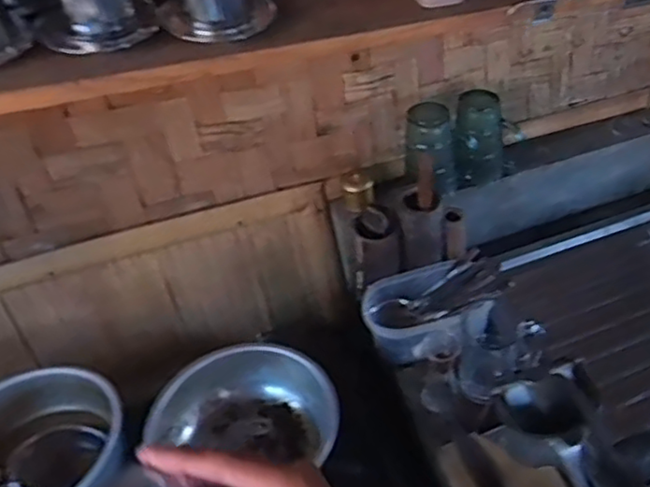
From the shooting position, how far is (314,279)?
0.99 m

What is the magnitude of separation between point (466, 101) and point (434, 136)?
0.07 metres

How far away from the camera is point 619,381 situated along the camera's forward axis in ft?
2.60

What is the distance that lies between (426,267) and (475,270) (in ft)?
0.22

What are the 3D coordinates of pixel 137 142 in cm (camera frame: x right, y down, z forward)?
(-21.6, -12.3, 82.8)

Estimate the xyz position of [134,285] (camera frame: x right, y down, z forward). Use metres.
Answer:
(-0.238, 0.051, 0.919)

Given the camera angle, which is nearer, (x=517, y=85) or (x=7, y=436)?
(x=7, y=436)

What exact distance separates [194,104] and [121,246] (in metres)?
0.20

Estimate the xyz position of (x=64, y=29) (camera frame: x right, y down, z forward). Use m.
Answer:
(-0.215, -0.184, 0.594)

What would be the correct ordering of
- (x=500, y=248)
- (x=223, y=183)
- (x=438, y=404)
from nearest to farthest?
(x=438, y=404) → (x=223, y=183) → (x=500, y=248)

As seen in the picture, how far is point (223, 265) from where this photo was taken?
94.6 cm

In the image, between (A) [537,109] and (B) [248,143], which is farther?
(A) [537,109]

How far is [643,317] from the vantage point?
868 mm

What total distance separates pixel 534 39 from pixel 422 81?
0.618 feet

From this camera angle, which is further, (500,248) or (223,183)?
(500,248)

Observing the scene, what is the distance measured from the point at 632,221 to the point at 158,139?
720 mm

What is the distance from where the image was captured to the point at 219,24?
1.987 feet

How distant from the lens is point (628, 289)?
91.5 centimetres

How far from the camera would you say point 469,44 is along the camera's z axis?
0.88 meters

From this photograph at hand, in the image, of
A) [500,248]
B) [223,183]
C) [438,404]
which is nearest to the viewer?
[438,404]

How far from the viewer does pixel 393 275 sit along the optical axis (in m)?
0.88

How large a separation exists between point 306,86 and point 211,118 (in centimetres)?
12.2

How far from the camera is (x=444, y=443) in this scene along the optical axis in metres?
0.79
